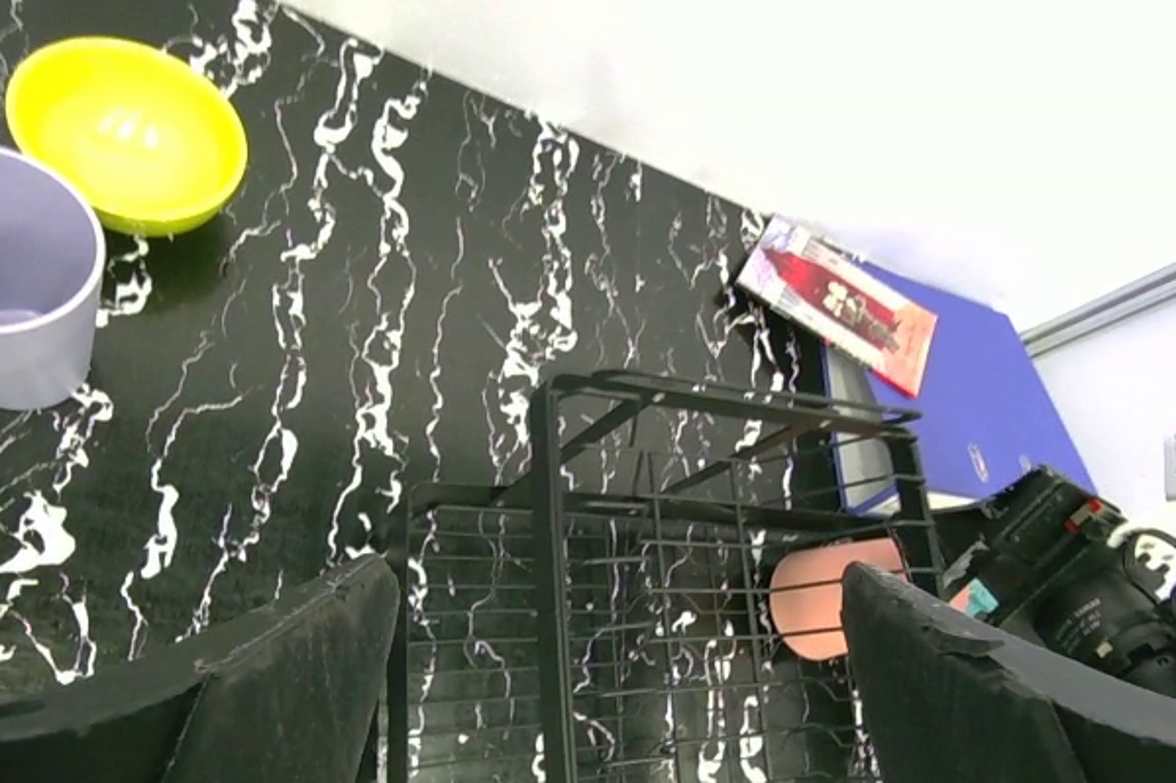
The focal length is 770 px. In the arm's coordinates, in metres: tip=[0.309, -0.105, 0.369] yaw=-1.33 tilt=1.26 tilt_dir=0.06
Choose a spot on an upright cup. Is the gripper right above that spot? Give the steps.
Upright cup: at (36, 275)
Spot straight below the gripper: (310, 691)
Offset right in the image ≈ -0.170 m
Offset up in the image ≈ 0.194 m
Image right, in the arm's axes = (cos(yaw), sin(yaw)) = (cos(-1.33), sin(-1.33)) = (0.238, -0.971)
Image up, in the arm's axes = (-sin(yaw), cos(yaw)) = (0.971, 0.238)
Move = offset right × image right + offset up × image up = -0.170 × (0.238, -0.971) + 0.194 × (0.971, 0.238) = (0.148, 0.211) m
Target = tip + move = (0.309, -0.105) + (0.148, 0.211) = (0.457, 0.106) m
Length of the move = √(0.148² + 0.211²) = 0.258 m
Lined up (within 0.02 m)? 0.258 ≥ 0.02, so no
